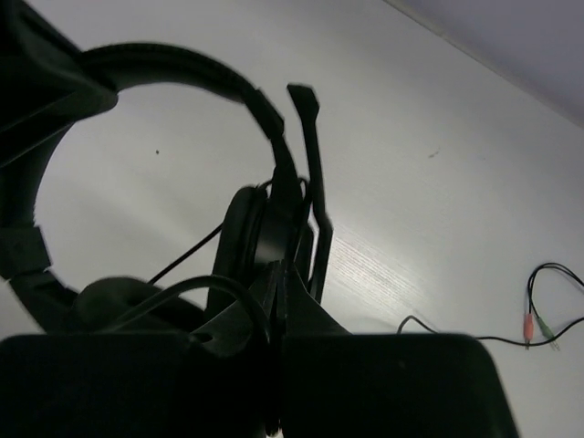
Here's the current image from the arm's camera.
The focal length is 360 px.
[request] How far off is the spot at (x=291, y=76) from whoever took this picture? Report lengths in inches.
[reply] Roughly 19.8 inches
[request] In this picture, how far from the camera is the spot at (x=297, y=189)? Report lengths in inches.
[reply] Roughly 8.1 inches
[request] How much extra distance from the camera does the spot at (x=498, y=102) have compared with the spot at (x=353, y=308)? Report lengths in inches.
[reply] Roughly 4.2 inches
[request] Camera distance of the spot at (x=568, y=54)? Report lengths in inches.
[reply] Roughly 19.7 inches
